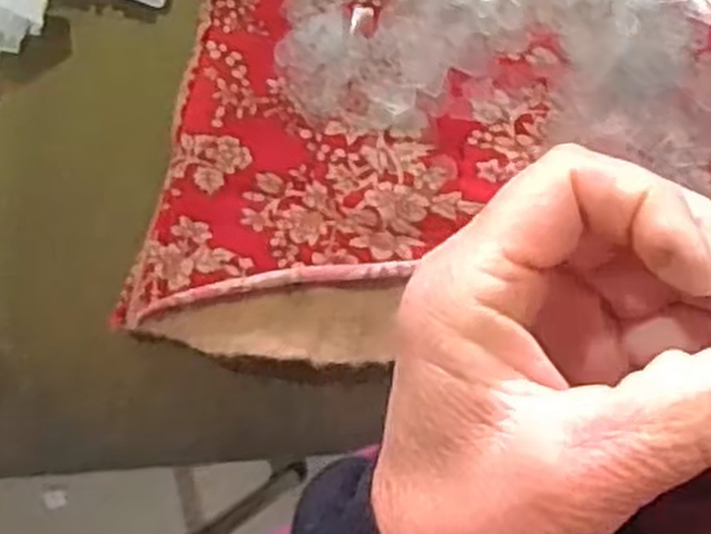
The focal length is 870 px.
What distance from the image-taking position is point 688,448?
186 mm

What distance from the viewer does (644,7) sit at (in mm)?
255

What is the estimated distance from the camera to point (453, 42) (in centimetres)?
28.4

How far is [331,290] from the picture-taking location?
30.8cm

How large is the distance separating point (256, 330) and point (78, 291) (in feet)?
0.269

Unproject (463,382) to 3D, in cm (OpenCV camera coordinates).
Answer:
(2.6, 2.6, 20.7)

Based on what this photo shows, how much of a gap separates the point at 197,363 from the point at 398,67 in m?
0.129

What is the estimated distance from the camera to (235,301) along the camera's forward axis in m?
0.315

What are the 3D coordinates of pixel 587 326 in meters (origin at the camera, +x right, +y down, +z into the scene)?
(0.064, 0.016, 0.237)

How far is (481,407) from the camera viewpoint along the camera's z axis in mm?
207

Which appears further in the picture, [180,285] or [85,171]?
[85,171]

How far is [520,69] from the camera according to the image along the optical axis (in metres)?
0.278

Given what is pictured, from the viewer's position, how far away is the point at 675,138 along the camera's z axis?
0.861ft

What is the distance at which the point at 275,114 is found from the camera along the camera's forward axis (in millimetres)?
309

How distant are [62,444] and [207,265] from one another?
0.299 ft

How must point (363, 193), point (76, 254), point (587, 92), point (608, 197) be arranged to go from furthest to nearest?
point (76, 254) → point (363, 193) → point (587, 92) → point (608, 197)

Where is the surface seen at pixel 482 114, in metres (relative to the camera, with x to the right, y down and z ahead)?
(0.042, -0.051, 0.284)

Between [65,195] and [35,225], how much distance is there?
1.5cm

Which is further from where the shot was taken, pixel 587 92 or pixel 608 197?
pixel 587 92

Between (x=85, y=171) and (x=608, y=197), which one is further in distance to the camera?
(x=85, y=171)

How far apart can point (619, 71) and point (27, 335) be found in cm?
23.9

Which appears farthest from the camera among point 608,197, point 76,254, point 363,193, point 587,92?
point 76,254

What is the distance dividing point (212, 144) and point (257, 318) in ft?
0.204
